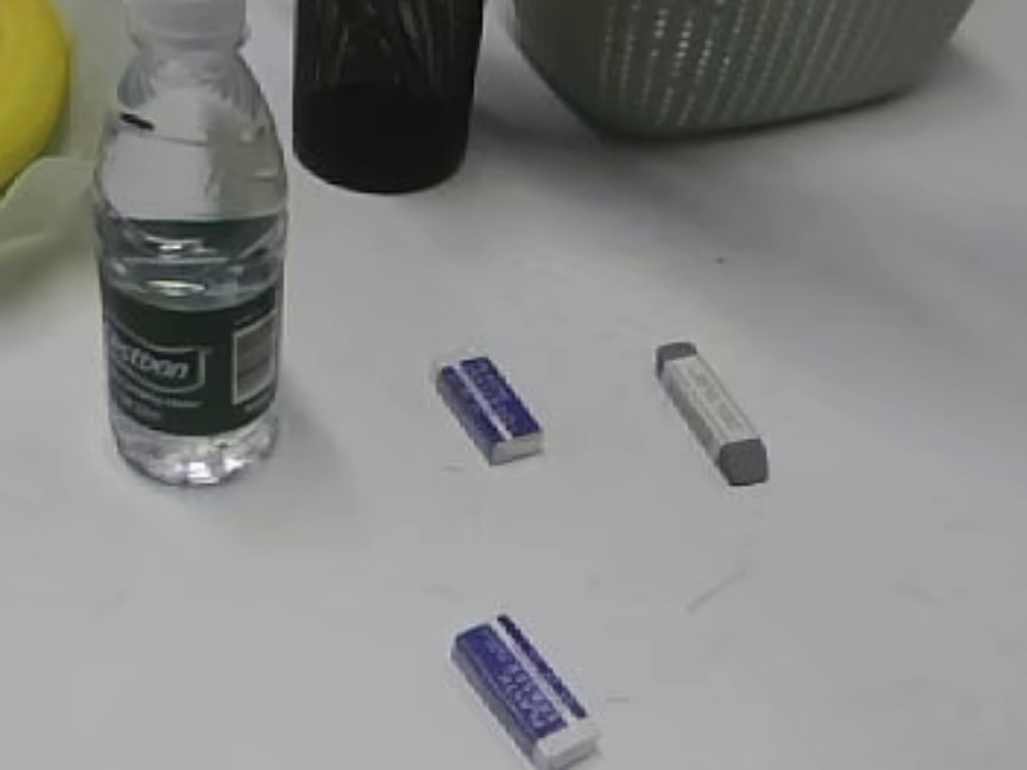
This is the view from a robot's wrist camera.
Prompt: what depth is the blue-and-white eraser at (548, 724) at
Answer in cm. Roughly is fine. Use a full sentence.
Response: The blue-and-white eraser at (548, 724) has a depth from the camera of 42 cm.

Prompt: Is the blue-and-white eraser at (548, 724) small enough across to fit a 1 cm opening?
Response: No.

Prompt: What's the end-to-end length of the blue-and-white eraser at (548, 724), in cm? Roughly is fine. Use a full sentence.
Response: The true length of the blue-and-white eraser at (548, 724), not its pixel size, is 5 cm.

